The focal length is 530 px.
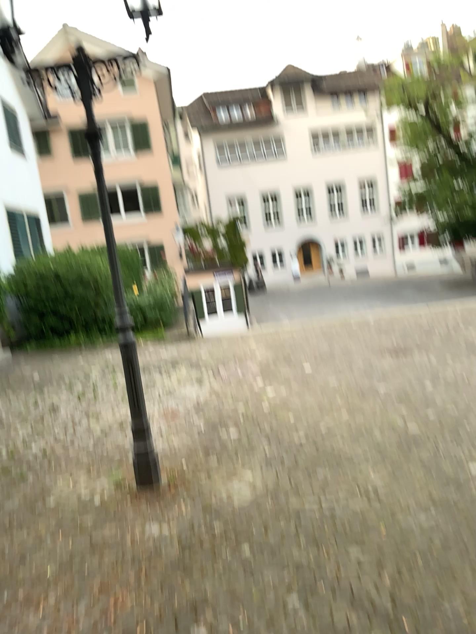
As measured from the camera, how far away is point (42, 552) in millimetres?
3172

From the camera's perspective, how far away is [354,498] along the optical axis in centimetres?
345

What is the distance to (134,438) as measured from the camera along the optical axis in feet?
12.9

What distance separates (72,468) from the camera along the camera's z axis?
4.63 m

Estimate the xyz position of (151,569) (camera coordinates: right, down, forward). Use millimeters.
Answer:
(-466, 1352, 2820)

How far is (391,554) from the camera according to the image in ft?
8.93

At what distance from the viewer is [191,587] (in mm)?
2613

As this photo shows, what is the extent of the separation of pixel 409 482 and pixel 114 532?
196 centimetres

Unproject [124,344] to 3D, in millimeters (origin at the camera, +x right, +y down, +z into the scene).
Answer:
(-801, 203, 3699)

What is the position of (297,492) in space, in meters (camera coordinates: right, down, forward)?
(0.40, 1.21, 3.62)

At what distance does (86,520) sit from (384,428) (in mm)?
2648

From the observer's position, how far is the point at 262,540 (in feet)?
9.86

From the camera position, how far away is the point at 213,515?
3.40m

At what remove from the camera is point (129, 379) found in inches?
151
